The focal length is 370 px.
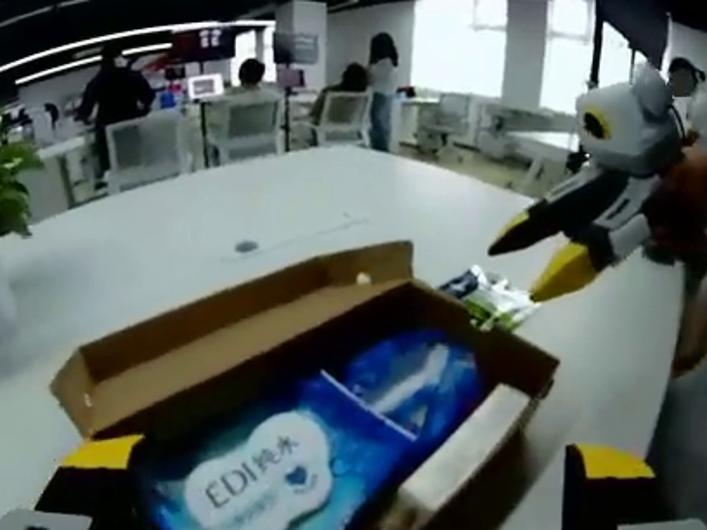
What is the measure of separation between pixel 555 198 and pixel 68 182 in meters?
3.463

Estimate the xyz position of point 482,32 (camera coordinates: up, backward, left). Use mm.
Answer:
(3098, -3935, -1685)

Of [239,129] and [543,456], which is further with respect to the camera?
[239,129]

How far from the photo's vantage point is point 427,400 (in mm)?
256

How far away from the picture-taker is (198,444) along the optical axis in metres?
0.220

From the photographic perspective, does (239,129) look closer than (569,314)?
No

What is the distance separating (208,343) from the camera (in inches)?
12.95

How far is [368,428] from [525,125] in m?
4.600

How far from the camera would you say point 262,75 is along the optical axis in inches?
85.43

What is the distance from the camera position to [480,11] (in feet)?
12.539

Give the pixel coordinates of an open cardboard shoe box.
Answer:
(123,385)

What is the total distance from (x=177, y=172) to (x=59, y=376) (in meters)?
2.001

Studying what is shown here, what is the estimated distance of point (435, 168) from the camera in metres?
1.053

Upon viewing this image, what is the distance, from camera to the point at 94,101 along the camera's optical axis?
1.897m

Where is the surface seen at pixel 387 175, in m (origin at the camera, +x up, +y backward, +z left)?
(0.238, -0.958, -0.090)

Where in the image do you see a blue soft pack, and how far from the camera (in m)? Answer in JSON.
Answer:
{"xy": [305, 454], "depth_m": 0.220}

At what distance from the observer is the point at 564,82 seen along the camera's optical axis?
3.457 metres

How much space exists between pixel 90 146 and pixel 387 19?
15.591ft

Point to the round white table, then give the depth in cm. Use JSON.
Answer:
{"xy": [132, 264], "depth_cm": 53.2}

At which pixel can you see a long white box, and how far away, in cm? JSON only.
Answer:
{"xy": [453, 454], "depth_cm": 19.9}

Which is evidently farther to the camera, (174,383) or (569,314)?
(569,314)
